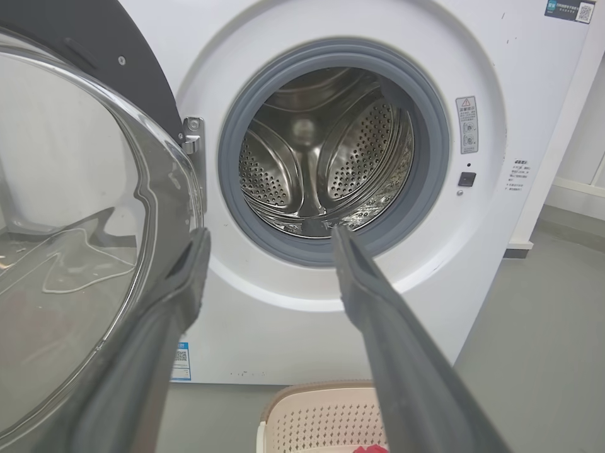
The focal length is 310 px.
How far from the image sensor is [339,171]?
815 millimetres

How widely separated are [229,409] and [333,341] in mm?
251

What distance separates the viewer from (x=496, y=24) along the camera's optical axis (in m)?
0.382

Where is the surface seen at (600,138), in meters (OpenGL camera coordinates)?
(1.341, 0.395, -1.416)

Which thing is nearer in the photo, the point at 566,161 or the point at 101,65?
the point at 101,65

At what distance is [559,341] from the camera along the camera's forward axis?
88.2cm

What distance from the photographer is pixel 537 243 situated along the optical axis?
55.66 inches

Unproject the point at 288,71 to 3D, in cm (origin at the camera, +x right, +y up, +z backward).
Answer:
(-1.8, 20.3, -39.5)

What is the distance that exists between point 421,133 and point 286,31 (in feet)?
0.785

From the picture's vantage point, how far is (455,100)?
1.429 ft

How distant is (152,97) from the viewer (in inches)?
11.92

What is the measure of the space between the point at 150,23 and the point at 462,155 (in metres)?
0.458

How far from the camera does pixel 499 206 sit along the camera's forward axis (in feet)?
1.624

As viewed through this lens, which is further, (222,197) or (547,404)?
(547,404)

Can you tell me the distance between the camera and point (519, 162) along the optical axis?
46.5cm

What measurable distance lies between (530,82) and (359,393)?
532 millimetres

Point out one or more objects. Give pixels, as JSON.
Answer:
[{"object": "door", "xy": [15, 219]}]

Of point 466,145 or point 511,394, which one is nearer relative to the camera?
point 466,145
